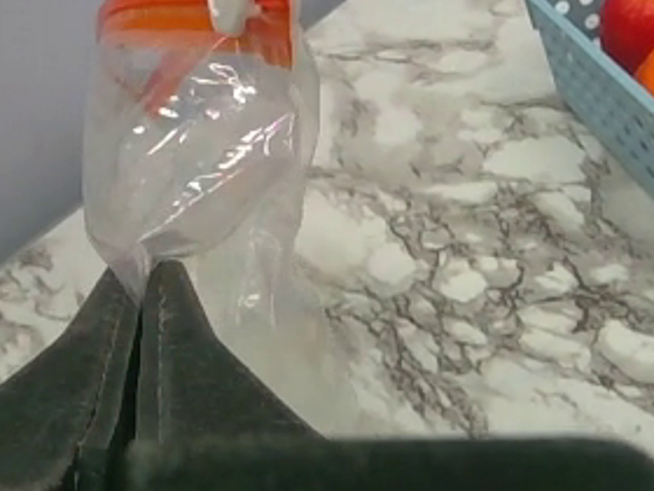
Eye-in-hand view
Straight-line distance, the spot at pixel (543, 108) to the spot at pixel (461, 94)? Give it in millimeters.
About 58mm.
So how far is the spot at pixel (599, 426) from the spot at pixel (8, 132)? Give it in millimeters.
About 456mm.
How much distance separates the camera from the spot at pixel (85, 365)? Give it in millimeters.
About 99mm.
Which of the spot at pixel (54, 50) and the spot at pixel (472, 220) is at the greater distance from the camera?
The spot at pixel (54, 50).
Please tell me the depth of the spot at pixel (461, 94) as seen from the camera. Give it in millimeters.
About 603mm.
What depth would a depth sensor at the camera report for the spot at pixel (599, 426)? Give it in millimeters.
About 400mm.
